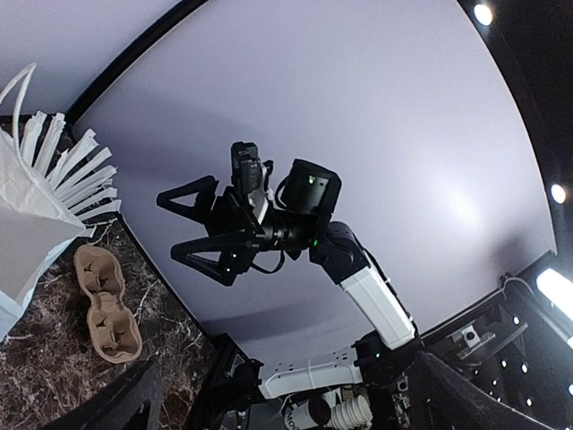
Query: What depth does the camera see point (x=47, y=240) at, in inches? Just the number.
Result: 8.0
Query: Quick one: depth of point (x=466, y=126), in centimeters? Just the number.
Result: 59.0
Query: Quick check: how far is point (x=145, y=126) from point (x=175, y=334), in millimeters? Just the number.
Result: 489
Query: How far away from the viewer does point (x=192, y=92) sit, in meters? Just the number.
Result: 0.643
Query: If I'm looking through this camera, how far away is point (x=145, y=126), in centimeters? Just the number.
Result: 67.3
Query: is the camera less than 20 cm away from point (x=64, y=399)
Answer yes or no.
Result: No
